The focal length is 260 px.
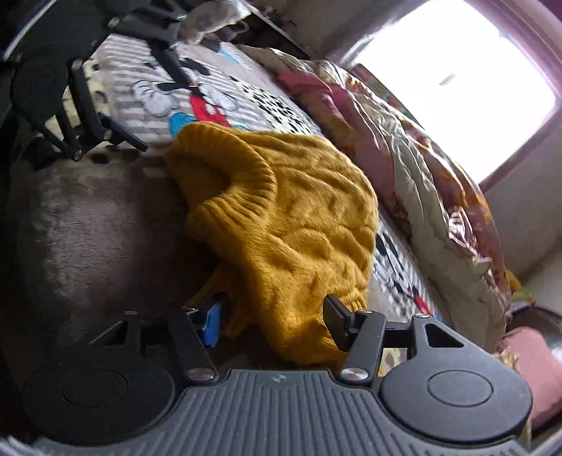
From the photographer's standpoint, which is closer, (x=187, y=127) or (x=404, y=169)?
(x=187, y=127)

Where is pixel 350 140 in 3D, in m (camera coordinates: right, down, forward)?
(0.241, -0.322, 0.805)

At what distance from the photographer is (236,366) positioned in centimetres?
15.8

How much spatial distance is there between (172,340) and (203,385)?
24mm

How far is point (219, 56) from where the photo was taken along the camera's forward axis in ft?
1.939

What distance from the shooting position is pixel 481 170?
1.370 m

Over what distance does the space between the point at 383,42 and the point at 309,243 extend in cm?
211.4

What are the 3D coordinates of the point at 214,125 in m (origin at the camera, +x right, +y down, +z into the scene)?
(-0.056, -0.099, 0.212)

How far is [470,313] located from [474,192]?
503mm

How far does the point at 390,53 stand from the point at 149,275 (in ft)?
7.008

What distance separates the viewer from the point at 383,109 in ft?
3.240

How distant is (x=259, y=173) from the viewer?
0.626 feet

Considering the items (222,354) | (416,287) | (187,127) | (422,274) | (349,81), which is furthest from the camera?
(349,81)

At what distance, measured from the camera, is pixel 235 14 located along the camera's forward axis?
0.460 m

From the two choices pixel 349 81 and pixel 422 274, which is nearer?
pixel 422 274

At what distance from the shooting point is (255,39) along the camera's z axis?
176.6cm

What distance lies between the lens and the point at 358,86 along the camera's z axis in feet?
3.820

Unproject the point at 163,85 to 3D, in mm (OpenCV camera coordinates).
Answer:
(-158, -210, 290)

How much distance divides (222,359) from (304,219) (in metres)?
0.114

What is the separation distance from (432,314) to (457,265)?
0.765ft

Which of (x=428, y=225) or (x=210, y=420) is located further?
(x=428, y=225)

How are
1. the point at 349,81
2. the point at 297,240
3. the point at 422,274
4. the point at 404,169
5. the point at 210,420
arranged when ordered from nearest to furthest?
the point at 210,420
the point at 297,240
the point at 422,274
the point at 404,169
the point at 349,81

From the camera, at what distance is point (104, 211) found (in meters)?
0.153
